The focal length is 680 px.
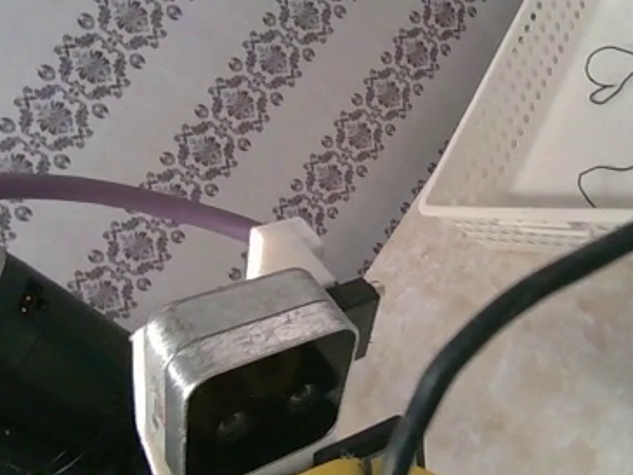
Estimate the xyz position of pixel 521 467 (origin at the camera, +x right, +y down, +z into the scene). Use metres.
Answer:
(0.142, 0.160, 0.463)

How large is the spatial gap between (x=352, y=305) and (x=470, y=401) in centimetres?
40.5

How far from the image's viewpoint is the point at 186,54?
2.250ft

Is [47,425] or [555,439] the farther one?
[555,439]

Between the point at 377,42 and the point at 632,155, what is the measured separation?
13.19 inches

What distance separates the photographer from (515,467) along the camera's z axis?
46.7cm

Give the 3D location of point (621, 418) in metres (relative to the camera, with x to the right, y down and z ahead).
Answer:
(0.197, 0.117, 0.425)

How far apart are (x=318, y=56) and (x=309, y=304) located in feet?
2.06

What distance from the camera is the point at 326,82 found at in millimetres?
753

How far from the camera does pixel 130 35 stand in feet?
2.17

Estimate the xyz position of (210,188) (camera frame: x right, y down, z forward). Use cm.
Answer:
(-10.9, -5.2, 72.4)

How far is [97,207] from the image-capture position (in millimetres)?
680

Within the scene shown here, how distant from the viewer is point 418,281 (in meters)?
0.67

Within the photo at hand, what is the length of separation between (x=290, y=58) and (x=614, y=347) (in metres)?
0.45

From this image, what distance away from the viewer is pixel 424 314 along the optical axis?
631mm

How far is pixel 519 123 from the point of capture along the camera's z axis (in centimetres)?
63.8

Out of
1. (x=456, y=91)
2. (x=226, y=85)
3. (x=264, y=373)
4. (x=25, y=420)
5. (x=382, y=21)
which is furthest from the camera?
(x=456, y=91)

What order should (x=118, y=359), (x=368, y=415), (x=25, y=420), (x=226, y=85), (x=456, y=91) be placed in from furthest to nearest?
(x=456, y=91), (x=226, y=85), (x=368, y=415), (x=118, y=359), (x=25, y=420)

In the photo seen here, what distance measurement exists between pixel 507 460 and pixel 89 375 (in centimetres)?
34.8

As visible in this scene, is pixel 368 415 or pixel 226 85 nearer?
pixel 368 415

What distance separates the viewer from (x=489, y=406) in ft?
1.68

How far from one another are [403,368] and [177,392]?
1.620 ft

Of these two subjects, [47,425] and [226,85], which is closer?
[47,425]
